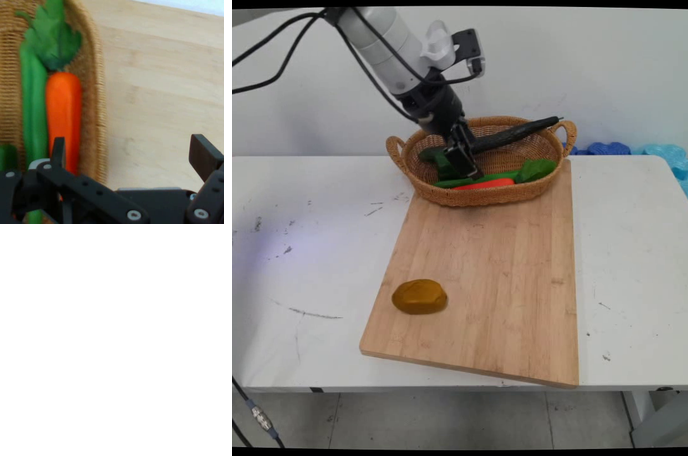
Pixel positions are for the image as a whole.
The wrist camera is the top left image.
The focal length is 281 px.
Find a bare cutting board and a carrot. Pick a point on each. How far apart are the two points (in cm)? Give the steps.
Bare cutting board: pixel (155, 93), depth: about 36.2 cm
Carrot: pixel (63, 117), depth: about 32.4 cm
Offset across the image: about 11.9 cm
Depth offset = 36.2 - 32.4 = 3.8 cm
Distance = sqrt(offset across the image^2 + depth offset^2) = sqrt(11.9^2 + 3.8^2) = 12.5 cm
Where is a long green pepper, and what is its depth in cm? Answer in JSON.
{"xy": [34, 112], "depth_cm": 33.3}
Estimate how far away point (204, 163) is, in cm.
16.4
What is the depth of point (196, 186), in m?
0.338
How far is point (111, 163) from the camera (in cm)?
35.1
